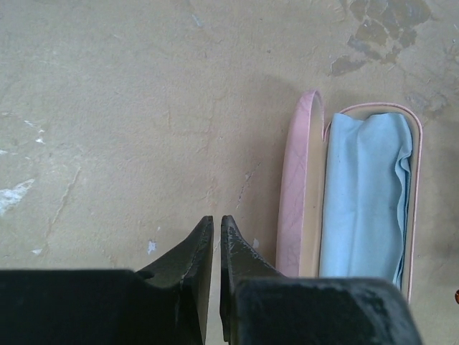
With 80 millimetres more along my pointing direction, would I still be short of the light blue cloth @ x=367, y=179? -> No.
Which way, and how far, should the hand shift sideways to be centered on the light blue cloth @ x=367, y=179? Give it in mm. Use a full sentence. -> With respect to the gripper tips, the lateral displacement of the light blue cloth @ x=367, y=179 is 102 millimetres to the right.
